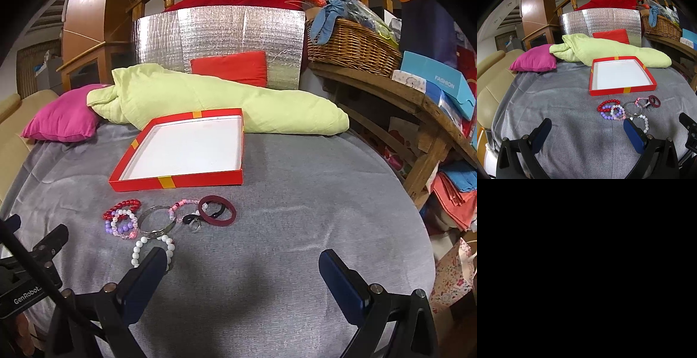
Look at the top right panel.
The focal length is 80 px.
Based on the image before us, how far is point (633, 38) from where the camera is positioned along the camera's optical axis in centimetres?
74.9

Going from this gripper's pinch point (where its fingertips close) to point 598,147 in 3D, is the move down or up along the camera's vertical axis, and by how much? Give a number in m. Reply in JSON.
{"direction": "down", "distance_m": 0.088}

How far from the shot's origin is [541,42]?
76.3 centimetres

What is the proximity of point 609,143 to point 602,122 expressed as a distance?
0.059 m

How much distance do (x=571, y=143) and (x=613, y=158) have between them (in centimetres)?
10.8

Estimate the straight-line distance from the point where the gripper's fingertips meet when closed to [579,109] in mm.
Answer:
131

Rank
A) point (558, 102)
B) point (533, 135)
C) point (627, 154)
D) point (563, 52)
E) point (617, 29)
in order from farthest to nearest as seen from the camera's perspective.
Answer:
1. point (617, 29)
2. point (563, 52)
3. point (558, 102)
4. point (627, 154)
5. point (533, 135)

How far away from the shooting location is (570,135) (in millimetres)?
197

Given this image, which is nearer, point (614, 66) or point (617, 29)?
point (614, 66)

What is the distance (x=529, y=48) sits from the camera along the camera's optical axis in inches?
31.27

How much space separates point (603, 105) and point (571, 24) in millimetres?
1063

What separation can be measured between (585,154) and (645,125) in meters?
0.168

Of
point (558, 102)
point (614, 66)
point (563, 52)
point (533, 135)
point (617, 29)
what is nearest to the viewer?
point (533, 135)

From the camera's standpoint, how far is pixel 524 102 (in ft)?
1.125

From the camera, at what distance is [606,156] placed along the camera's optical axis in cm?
14.6

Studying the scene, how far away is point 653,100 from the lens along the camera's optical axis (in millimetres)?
226

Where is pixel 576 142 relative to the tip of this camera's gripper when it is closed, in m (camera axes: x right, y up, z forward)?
(-0.026, -0.082, 0.053)

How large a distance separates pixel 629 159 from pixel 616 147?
0.149 feet

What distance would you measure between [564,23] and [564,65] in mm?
737

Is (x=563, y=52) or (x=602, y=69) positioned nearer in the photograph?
(x=602, y=69)

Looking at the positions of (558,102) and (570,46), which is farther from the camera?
(570,46)

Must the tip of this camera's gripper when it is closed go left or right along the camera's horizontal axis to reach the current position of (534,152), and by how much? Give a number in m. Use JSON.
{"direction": "left", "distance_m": 0.049}

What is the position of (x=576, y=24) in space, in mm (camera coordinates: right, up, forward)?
(-123, 851, 768)

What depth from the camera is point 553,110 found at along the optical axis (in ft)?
0.893

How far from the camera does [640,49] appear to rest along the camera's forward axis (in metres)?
0.409

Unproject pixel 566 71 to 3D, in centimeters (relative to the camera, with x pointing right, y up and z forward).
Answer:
(-13.7, 15.1, 53.6)

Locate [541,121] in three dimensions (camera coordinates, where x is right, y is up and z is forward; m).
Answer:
(-0.153, -0.090, 0.242)
